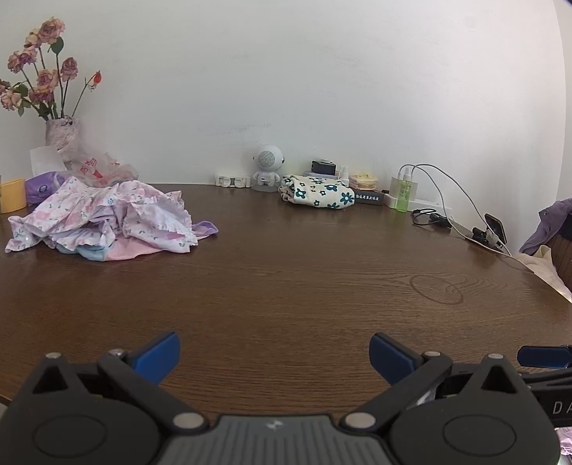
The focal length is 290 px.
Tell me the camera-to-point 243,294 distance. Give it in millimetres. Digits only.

285

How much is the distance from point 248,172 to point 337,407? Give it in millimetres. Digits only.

779

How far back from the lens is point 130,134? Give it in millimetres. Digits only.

798

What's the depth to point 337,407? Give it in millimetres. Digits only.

161

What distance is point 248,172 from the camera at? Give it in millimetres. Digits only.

868

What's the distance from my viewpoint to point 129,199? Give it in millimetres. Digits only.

366

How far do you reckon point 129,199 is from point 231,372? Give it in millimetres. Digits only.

296

